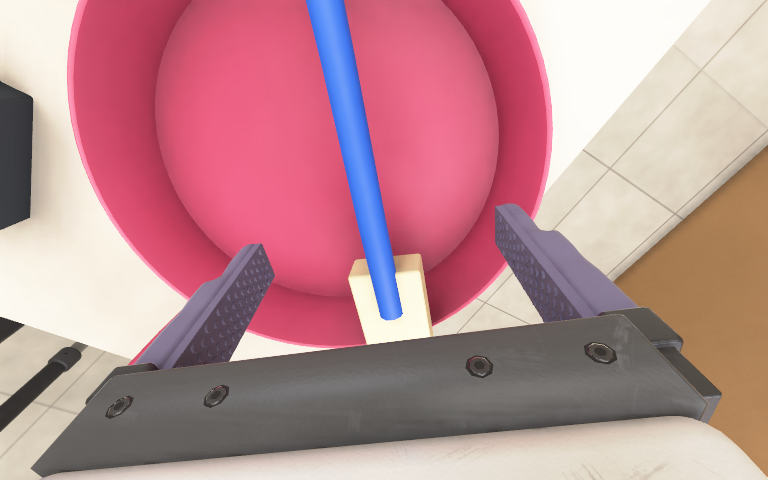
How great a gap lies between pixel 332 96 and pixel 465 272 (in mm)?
152

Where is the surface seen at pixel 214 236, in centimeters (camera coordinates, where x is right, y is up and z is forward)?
(-13.3, 0.3, 24.7)

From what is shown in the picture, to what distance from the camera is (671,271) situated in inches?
39.11

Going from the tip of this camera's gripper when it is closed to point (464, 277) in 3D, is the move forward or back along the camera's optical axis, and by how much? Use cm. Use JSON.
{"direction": "forward", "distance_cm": 7.8}

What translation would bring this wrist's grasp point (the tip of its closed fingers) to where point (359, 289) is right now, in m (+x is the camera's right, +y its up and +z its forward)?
(-0.012, -0.029, 0.039)

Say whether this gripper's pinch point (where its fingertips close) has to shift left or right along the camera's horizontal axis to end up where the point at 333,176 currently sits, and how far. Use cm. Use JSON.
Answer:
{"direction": "left", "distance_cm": 3.3}

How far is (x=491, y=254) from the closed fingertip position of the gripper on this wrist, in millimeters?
101

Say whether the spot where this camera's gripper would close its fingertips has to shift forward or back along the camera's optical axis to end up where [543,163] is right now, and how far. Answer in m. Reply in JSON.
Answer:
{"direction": "forward", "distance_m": 0.021}

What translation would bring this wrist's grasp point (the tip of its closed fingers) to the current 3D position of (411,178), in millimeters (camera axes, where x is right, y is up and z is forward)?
(22, 45, 71)

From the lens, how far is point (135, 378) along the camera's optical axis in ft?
0.227

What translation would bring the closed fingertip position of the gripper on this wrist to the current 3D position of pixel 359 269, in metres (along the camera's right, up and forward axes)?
(-0.012, -0.017, 0.041)

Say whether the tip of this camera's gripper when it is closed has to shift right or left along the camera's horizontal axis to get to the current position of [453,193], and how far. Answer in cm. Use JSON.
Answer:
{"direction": "right", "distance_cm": 5.3}

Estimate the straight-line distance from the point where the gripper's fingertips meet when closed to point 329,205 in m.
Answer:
0.094

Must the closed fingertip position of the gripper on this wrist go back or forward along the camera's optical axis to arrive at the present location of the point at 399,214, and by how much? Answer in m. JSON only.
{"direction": "forward", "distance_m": 0.085}

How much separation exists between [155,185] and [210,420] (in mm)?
213

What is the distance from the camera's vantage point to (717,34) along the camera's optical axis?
0.788 meters

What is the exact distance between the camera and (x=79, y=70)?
15.5cm

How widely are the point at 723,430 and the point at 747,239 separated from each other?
50.4cm

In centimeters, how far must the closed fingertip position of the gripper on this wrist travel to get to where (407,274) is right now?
3.8

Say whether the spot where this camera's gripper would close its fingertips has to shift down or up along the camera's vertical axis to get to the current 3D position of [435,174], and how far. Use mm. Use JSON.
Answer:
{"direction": "up", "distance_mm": 48}
